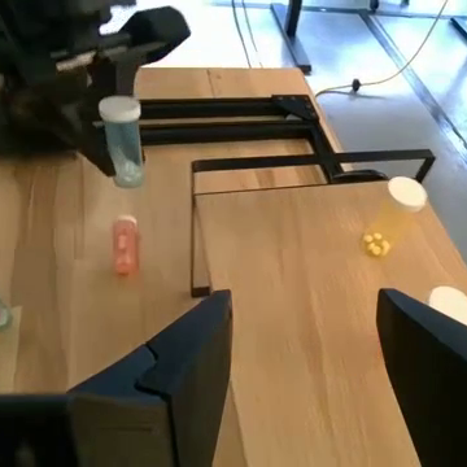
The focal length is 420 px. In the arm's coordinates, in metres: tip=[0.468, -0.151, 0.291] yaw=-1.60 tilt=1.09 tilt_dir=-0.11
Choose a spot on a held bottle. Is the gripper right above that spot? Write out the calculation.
Held bottle: pixel (122, 139)
Spot straight below the gripper: (246, 453)
Gap right in the picture ≈ -0.098 m
Gap up in the picture ≈ 0.174 m
Picture right, in the arm's axes = (cos(yaw), sin(yaw)) = (cos(-1.60), sin(-1.60)) = (-0.029, -1.000)
Picture up, in the arm's axes = (-sin(yaw), cos(yaw)) = (1.000, -0.029)
Move = gap right × picture right + gap up × picture up = -0.098 × (-0.029, -1.000) + 0.174 × (1.000, -0.029) = (0.177, 0.093) m
New position = tip + move = (0.468, -0.151) + (0.177, 0.093) = (0.645, -0.058) m
Length of the move = √(0.177² + 0.093²) = 0.200 m
Lined up (within 0.02 m)? 0.200 ≥ 0.02, so no
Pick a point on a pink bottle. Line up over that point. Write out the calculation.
Pink bottle: pixel (123, 244)
Spot straight below the gripper: (246, 453)
Gap right in the picture ≈ -0.126 m
Gap up in the picture ≈ 0.222 m
Picture right, in the arm's axes = (cos(yaw), sin(yaw)) = (cos(-1.60), sin(-1.60)) = (-0.029, -1.000)
Picture up, in the arm's axes = (-sin(yaw), cos(yaw)) = (1.000, -0.029)
Move = gap right × picture right + gap up × picture up = -0.126 × (-0.029, -1.000) + 0.222 × (1.000, -0.029) = (0.226, 0.120) m
New position = tip + move = (0.468, -0.151) + (0.226, 0.120) = (0.694, -0.031) m
Length of the move = √(0.226² + 0.120²) = 0.256 m
Lined up before the move (within 0.02 m)? 0.256 ≥ 0.02, so no
